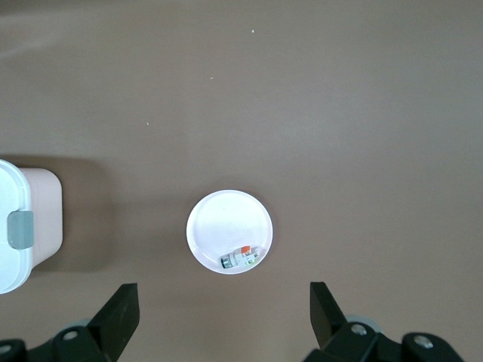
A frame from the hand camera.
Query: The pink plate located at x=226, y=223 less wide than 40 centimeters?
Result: Yes.
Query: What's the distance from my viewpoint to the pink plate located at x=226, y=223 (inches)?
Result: 24.9 inches.
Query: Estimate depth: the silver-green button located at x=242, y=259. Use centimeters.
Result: 61.3 centimeters.
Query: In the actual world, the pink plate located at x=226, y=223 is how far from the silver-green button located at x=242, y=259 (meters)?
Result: 0.082 meters.
